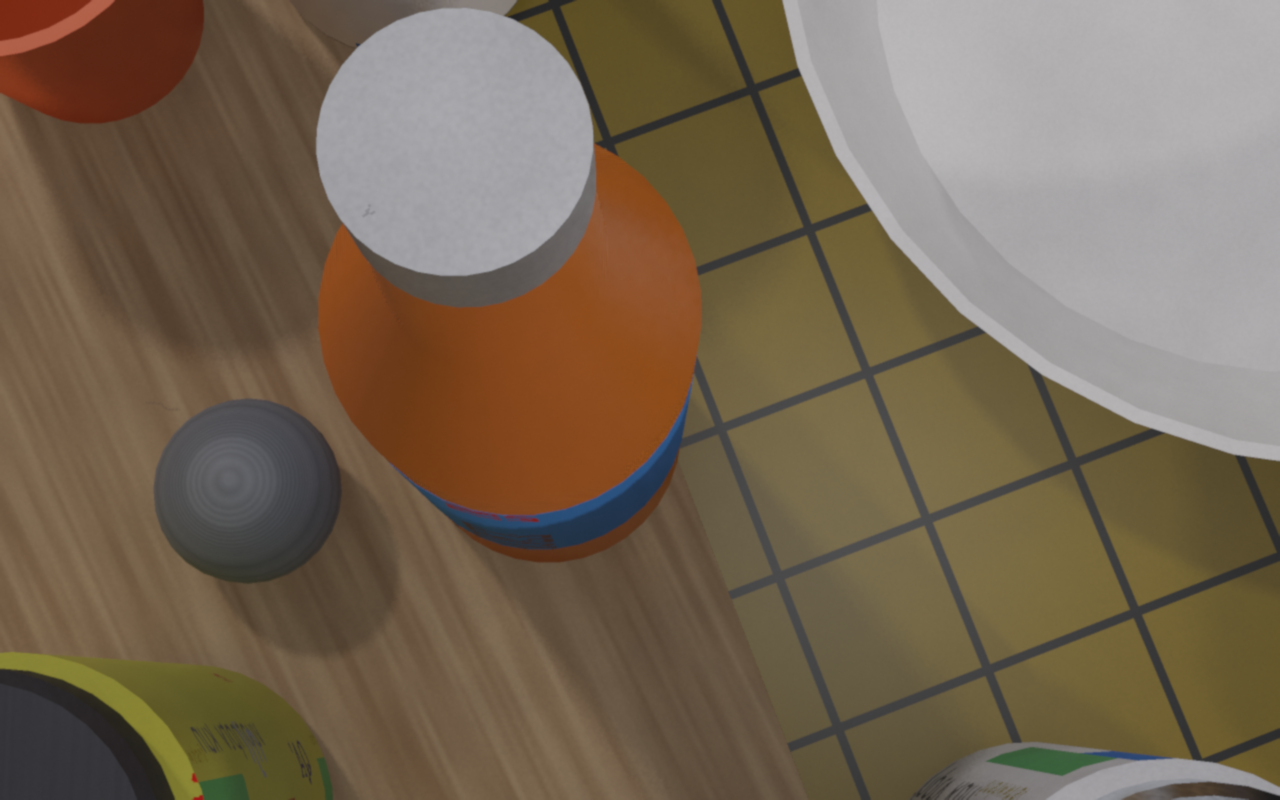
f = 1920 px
1. need distance the ball at (x=247, y=491) to the point at (x=53, y=356)
~3.0 inches
2. need distance the point at (x=777, y=427) to the bottle at (x=501, y=288)
~8.9 inches
3. need distance the point at (x=1122, y=642) to the point at (x=331, y=777)
~7.0 inches
4. need distance the point at (x=214, y=347) to the point at (x=1215, y=725)
~9.5 inches
5. Depth to the bottle at (x=501, y=288), please.
~8.5 inches
